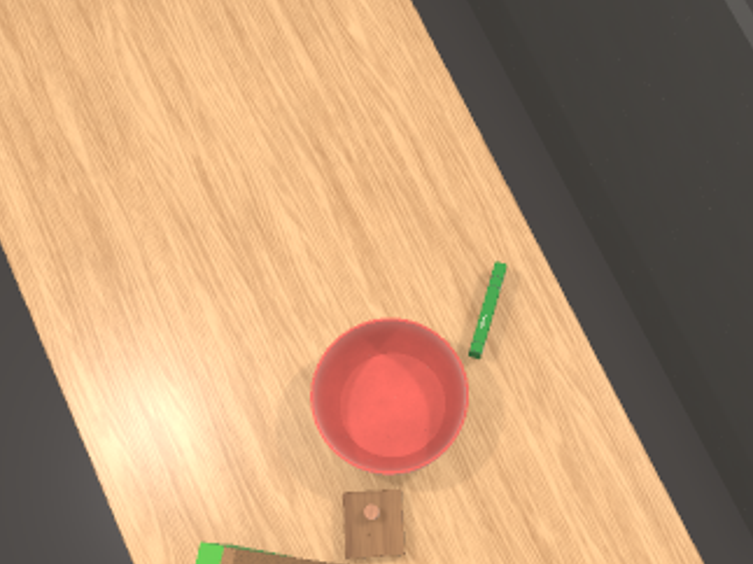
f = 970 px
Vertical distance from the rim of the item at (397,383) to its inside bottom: 7.1 centimetres
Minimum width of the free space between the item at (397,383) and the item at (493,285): 2.4 centimetres
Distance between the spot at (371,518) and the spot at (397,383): 17.3 centimetres
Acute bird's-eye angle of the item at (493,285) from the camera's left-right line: 73°
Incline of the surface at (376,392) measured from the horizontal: 0°
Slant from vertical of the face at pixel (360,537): 90°
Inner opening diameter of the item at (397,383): 17.7 centimetres
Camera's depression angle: 73°
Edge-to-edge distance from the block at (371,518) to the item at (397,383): 2.1 centimetres
